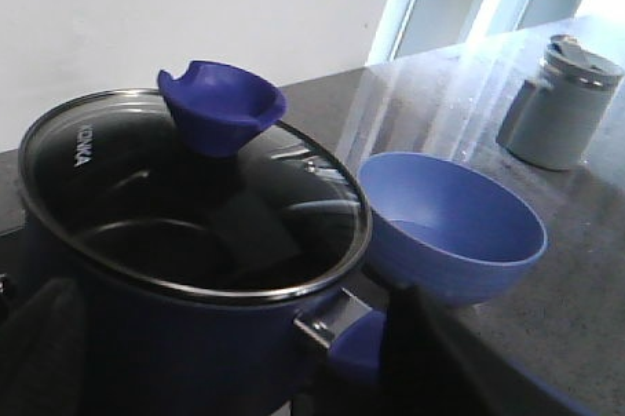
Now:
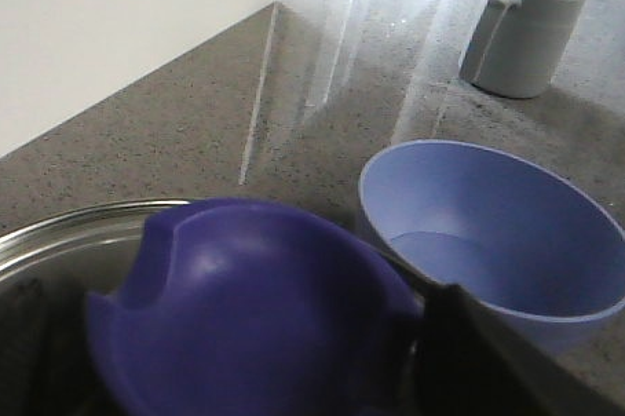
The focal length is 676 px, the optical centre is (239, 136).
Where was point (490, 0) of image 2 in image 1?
[525, 82]
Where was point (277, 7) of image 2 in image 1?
[366, 71]
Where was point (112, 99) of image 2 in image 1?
hidden
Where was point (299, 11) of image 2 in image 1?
[382, 77]
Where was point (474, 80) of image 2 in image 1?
[508, 146]
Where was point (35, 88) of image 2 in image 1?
hidden
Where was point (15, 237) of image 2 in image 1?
[136, 98]
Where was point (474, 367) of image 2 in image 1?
on the gripper
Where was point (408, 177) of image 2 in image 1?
[406, 178]
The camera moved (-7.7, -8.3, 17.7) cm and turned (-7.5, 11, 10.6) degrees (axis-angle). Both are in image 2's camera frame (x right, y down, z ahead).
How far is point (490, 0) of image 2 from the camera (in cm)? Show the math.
In image 1: (525, 82)
Lens distortion: small
With the camera's turn undone = (525, 82) rotated by (7.5, -11, -10.6) degrees = (365, -41)
Disparity in x = 365 - 490 = -125 px
Pixels from centre = 365 - 239 = 126 px
Depth = (focal length * move right - pixels from centre * move ahead) / disparity = (676 * (-7.7) - 126 * 17.7) / (-125) = (-5205.2 - 2230.2) / (-125) = -7435.4 / (-125) = 59.5 cm
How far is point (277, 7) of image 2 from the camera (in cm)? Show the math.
In image 1: (366, 71)
Lens distortion: small
With the camera's turn undone = (366, 71) rotated by (7.5, -11, -10.6) degrees = (214, -29)
Disparity in x = 214 - 277 = -63 px
Pixels from centre = 214 - 239 = -25 px
Depth = (focal length * move right - pixels from centre * move ahead) / disparity = (676 * (-7.7) - (-25) * 17.7) / (-63) = (-5205.2 - (-442.5)) / (-63) = -4762.7 / (-63) = 75.6 cm
